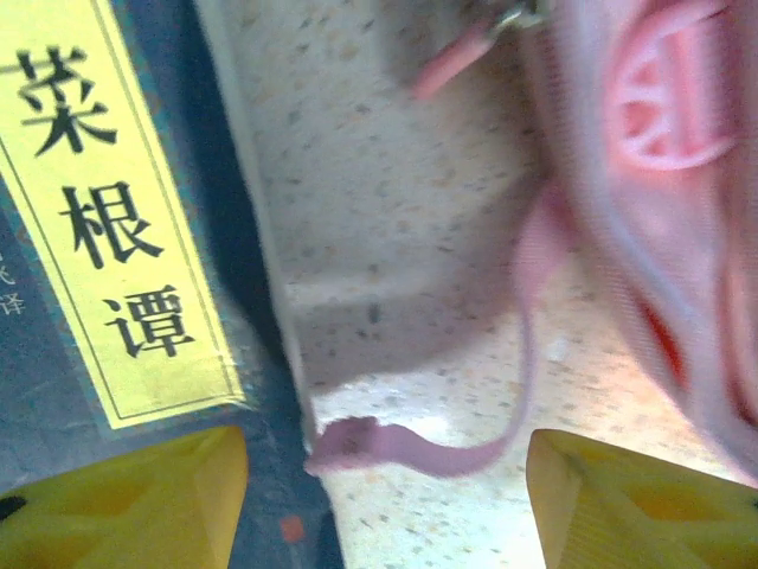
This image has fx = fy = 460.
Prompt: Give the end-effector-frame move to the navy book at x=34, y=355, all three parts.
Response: Left 72 millimeters / up 17 millimeters / forward 8 millimeters

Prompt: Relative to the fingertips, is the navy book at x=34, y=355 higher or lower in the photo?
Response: Higher

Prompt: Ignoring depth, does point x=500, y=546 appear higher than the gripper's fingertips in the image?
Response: No

